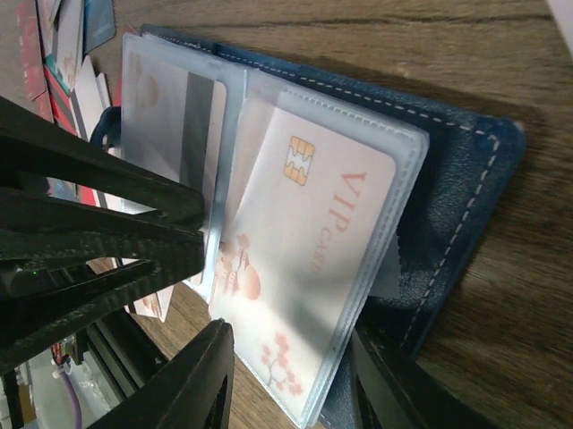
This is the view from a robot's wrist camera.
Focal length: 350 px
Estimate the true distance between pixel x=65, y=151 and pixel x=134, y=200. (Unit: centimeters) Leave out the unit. 2.5
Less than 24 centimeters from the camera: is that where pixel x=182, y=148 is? Yes.
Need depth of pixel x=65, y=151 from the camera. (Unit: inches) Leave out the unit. 4.2
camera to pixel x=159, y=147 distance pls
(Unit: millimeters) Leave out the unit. 142
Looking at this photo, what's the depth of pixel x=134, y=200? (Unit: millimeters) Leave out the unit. 121
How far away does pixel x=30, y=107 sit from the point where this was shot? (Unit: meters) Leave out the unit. 0.348
